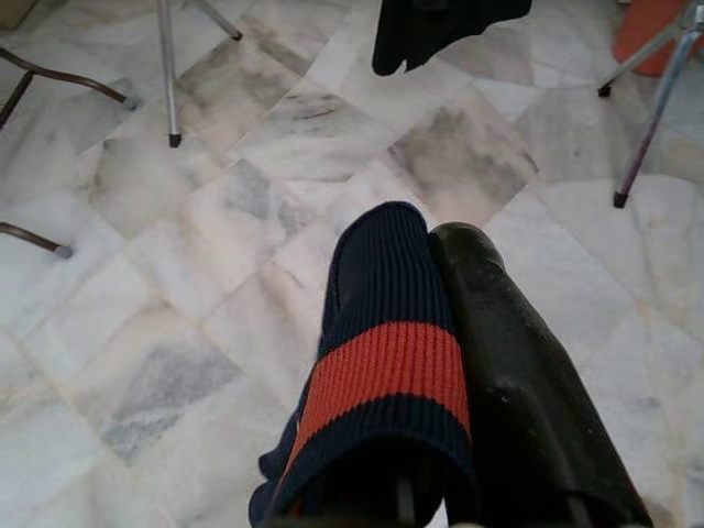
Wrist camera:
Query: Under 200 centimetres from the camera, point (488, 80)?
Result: Yes
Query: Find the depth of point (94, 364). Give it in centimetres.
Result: Around 83.8 centimetres
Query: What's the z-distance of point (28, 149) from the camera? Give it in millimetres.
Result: Around 1095 millimetres
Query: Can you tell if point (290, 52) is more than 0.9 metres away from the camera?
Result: Yes
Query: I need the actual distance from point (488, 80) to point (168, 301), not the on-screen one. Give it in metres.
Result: Around 0.966 metres
